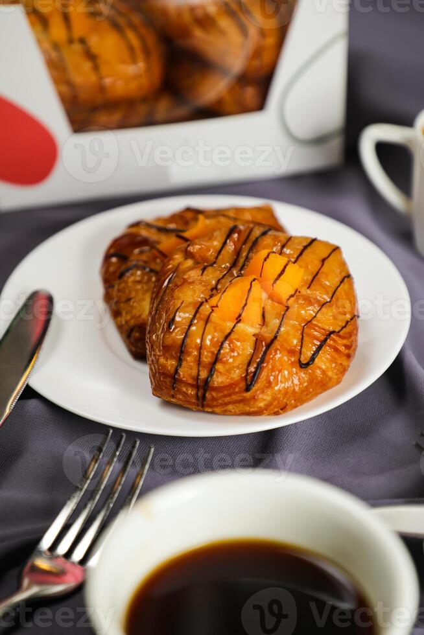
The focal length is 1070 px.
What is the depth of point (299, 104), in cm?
65.1
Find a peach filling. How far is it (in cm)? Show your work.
Location: (257, 288)
Opposite edges: (216, 317), (294, 262)
Size in the image = sqrt((294 - 216)**2 + (317 - 262)**2) = 95 px
Real size ~ 4.2 cm
Distance from the camera = focal length * real size / size in the image = 1070 * 4.2 / 95 = 47.3 cm
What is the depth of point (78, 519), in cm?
41.3
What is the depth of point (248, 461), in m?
0.457
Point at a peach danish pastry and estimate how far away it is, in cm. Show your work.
Location: (251, 323)
Opposite edges: (148, 352), (354, 293)
Size in the image = sqrt((354 - 148)**2 + (352 - 293)**2) = 214 px
Real size ~ 9.3 cm
Distance from the camera = focal length * real size / size in the image = 1070 * 9.3 / 214 = 46.5 cm
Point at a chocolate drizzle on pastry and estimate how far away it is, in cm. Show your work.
Location: (328, 334)
Opposite edges: (302, 367), (349, 273)
Size in the image = sqrt((349 - 302)**2 + (367 - 273)**2) = 105 px
Real size ~ 4.5 cm
Distance from the camera = focal length * real size / size in the image = 1070 * 4.5 / 105 = 45.9 cm
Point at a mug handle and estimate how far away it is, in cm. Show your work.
Location: (376, 165)
Opposite edges: (379, 124), (398, 210)
Size in the image = sqrt((398 - 379)**2 + (210 - 124)**2) = 88 px
Real size ~ 5.1 cm
Distance from the camera = focal length * real size / size in the image = 1070 * 5.1 / 88 = 62.0 cm
